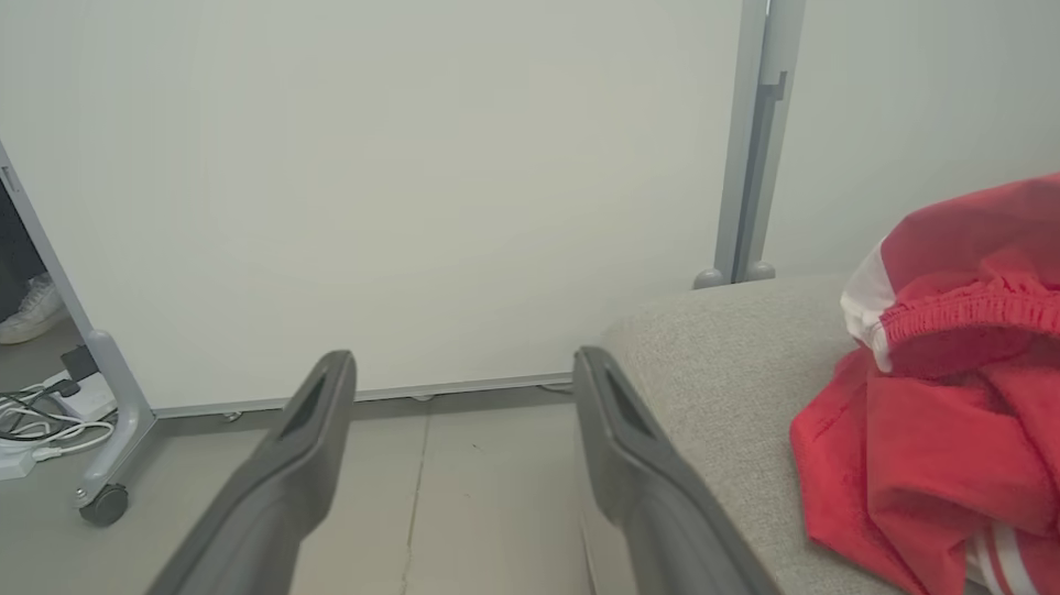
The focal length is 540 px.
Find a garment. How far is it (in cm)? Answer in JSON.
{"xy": [980, 429], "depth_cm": 20.8}
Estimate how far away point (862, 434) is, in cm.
28.7
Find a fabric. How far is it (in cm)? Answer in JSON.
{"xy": [725, 352], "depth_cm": 41.2}
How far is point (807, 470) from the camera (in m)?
0.281
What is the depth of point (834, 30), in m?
0.637
